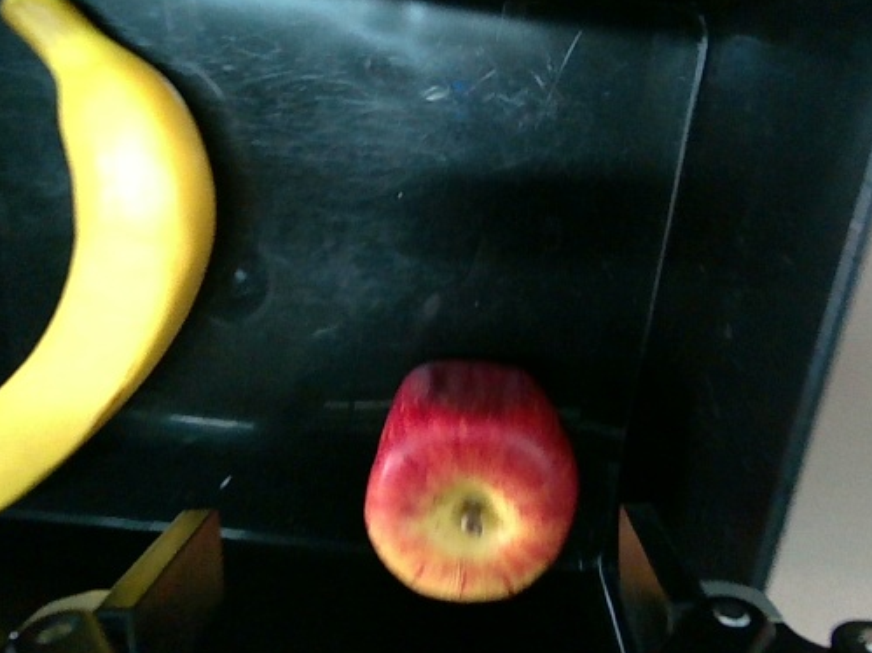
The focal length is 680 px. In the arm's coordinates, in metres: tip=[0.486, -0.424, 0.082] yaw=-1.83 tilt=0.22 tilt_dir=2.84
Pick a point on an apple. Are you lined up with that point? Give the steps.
Apple: at (470, 501)
Where the gripper would land: (431, 449)
Offset right in the picture ~ 0.010 m
Offset up in the picture ~ -0.016 m
Picture right, in the arm's axes = (cos(yaw), sin(yaw)) = (cos(-1.83), sin(-1.83)) = (-0.256, -0.967)
Picture up, in the arm's axes = (-sin(yaw), cos(yaw)) = (0.967, -0.256)
Move = offset right * picture right + offset up * picture up = 0.010 * (-0.256, -0.967) + (-0.016) * (0.967, -0.256) = (-0.018, -0.006) m
New position = tip + move = (0.486, -0.424) + (-0.018, -0.006) = (0.468, -0.430) m
Length of the move = sqrt((-0.018)**2 + (-0.006)**2) = 0.019 m
Lined up (within 0.02 m)? 0.019 < 0.02, so yes
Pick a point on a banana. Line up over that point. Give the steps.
Banana: at (144, 205)
Where the gripper would land: (431, 449)
Offset right in the picture ~ -0.084 m
Offset up in the picture ~ 0.068 m
Picture right, in the arm's axes = (cos(yaw), sin(yaw)) = (cos(-1.83), sin(-1.83)) = (-0.256, -0.967)
Picture up, in the arm's axes = (-sin(yaw), cos(yaw)) = (0.967, -0.256)
Move = offset right * picture right + offset up * picture up = -0.084 * (-0.256, -0.967) + 0.068 * (0.967, -0.256) = (0.087, 0.064) m
New position = tip + move = (0.486, -0.424) + (0.087, 0.064) = (0.573, -0.360) m
Length of the move = sqrt(0.087**2 + 0.064**2) = 0.108 m
Already lined up (within 0.02 m)? 0.108 >= 0.02, so no
